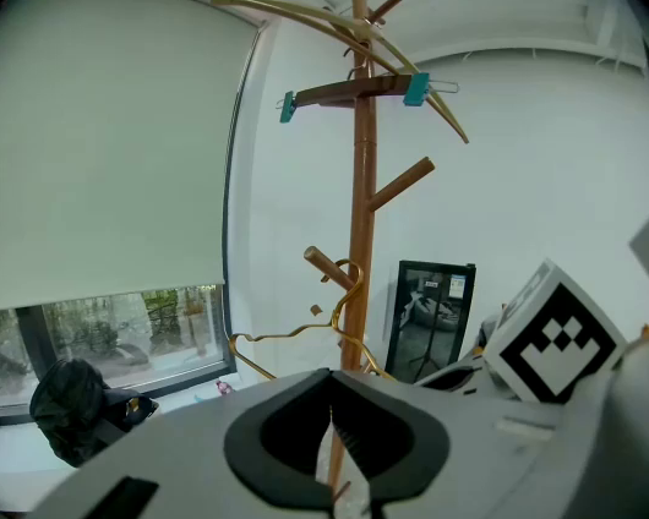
Point (x=232, y=211) and point (x=458, y=191): how much farther off is the second one? Roughly is fine. 0.32m
Is point (x=396, y=184) less than 0.3m out from the lens? True or false? True
From where this photo was taken, how far away is point (x=268, y=209)? Roughly is fine. 0.70m
distance point (x=305, y=290) and point (x=459, y=185)
Roughly is fine. 1.24m
Let me know the depth of point (x=459, y=185). Roughly is fine. 1.09m
For the log: distance between point (x=458, y=191) and point (x=232, y=211)? Roughly is fine. 1.39m
